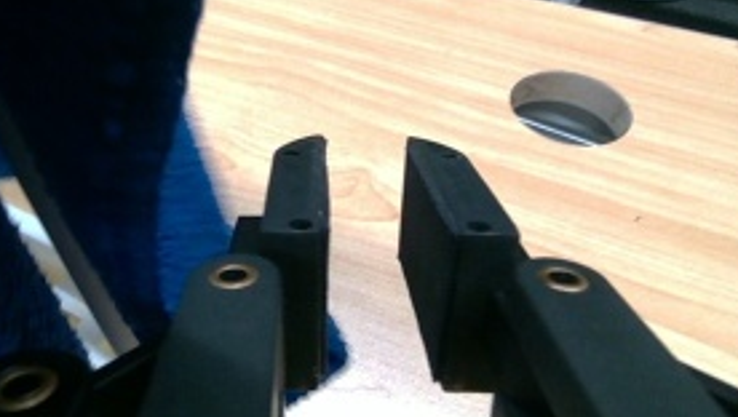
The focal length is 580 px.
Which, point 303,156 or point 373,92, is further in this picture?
point 373,92

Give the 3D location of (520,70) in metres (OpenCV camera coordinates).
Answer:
(0.069, -0.064, 0.272)

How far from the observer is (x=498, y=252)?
3.08 inches

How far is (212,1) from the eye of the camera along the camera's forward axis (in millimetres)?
309

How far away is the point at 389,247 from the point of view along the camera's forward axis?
0.20 meters

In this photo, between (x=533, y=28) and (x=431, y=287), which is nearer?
(x=431, y=287)

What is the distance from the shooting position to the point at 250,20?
0.973ft

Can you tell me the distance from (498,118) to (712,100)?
0.311ft

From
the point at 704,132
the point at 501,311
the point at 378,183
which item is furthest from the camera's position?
the point at 704,132

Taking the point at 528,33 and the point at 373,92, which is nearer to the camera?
the point at 373,92

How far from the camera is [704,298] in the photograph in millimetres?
195

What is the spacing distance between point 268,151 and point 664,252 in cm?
14.8

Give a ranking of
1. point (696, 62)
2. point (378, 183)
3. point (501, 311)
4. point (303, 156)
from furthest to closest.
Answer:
point (696, 62)
point (378, 183)
point (303, 156)
point (501, 311)

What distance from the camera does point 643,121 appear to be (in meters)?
0.25

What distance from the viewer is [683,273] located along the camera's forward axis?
0.660 feet

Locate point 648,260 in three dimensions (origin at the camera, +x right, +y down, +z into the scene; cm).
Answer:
(9.3, 1.7, 20.4)

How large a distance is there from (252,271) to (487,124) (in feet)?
0.63

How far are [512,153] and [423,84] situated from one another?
0.06 meters

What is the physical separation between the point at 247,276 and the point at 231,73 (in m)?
0.21

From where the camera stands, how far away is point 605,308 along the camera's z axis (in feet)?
0.22

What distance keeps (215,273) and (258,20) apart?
0.25 m

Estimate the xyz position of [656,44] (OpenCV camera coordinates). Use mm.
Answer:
(139, -80, 289)

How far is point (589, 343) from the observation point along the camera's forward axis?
0.206 ft
